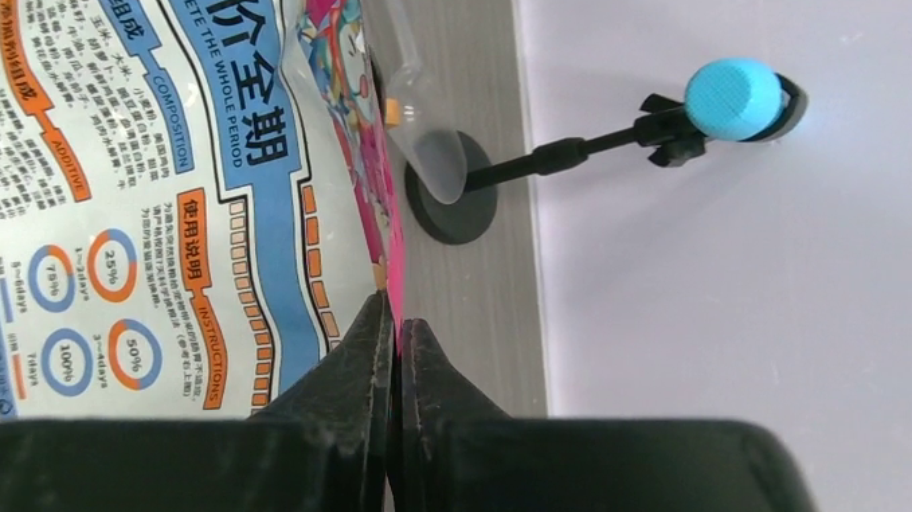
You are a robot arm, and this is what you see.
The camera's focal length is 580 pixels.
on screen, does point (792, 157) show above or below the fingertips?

above

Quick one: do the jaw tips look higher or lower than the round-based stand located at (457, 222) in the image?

lower

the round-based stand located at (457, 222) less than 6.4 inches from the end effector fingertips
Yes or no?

no

